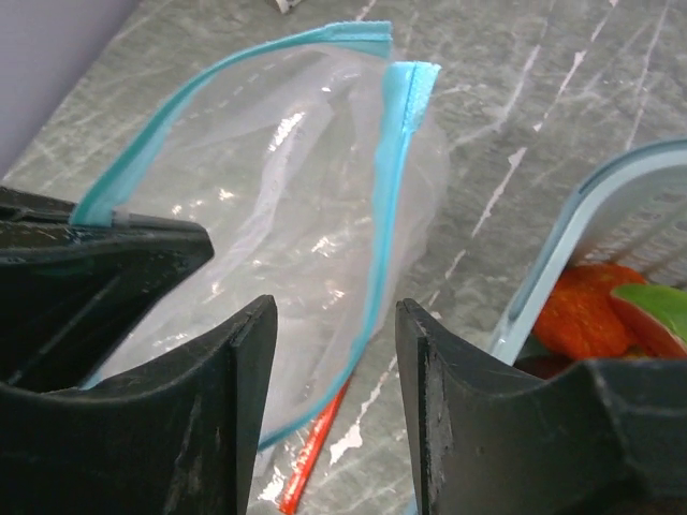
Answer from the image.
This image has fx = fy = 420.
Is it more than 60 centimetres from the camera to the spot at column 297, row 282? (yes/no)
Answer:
No.
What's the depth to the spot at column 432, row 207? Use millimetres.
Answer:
389 millimetres from the camera.
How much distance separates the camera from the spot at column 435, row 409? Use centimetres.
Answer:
It's about 8.9 centimetres away.
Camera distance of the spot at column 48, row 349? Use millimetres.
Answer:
The spot at column 48, row 349 sits about 126 millimetres away.
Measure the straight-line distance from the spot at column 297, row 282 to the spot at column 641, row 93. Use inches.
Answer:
~14.1 inches
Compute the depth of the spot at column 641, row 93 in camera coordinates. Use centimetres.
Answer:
38.0 centimetres from the camera.
